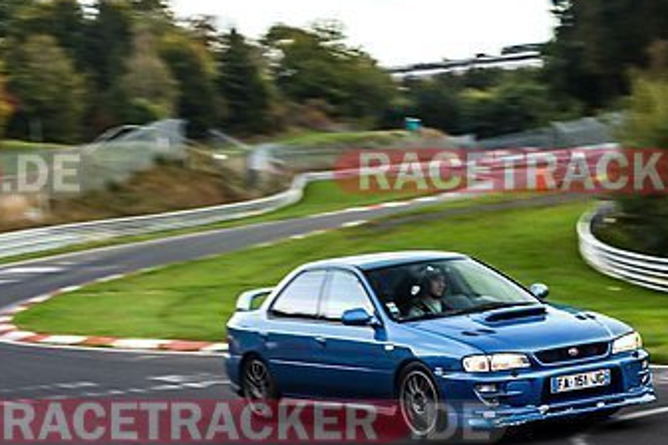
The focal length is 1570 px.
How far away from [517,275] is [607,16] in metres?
47.3

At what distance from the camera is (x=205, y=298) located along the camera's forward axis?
30.0 meters

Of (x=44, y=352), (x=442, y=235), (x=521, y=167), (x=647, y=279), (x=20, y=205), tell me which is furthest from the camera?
(x=521, y=167)

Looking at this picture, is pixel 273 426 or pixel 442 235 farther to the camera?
pixel 442 235

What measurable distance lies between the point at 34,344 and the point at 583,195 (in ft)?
108

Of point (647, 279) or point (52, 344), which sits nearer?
point (52, 344)

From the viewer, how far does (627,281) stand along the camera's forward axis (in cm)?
2934

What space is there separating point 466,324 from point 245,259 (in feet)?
89.2

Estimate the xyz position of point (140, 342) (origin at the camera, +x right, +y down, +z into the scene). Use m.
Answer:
(-2.69, 1.67, 21.67)

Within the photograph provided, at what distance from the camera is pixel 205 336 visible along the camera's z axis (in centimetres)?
2258

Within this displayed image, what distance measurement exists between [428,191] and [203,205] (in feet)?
30.2

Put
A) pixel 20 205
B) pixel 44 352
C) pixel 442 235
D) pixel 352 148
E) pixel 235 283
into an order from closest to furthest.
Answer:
1. pixel 44 352
2. pixel 235 283
3. pixel 442 235
4. pixel 20 205
5. pixel 352 148

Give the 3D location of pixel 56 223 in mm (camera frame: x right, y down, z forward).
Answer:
(-9254, 35, 51846)

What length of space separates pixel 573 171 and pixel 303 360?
1966 inches

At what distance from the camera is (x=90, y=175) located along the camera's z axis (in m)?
55.9

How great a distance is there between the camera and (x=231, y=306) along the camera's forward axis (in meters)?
28.0

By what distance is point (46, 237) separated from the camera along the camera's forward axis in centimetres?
4718

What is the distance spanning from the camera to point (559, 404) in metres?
11.5

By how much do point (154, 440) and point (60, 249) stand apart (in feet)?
114

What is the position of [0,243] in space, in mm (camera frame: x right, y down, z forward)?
(-9690, 610, 45115)

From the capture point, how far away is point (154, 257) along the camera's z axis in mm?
41369

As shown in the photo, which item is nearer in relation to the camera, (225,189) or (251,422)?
(251,422)

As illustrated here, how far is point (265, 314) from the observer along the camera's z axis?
13.7m
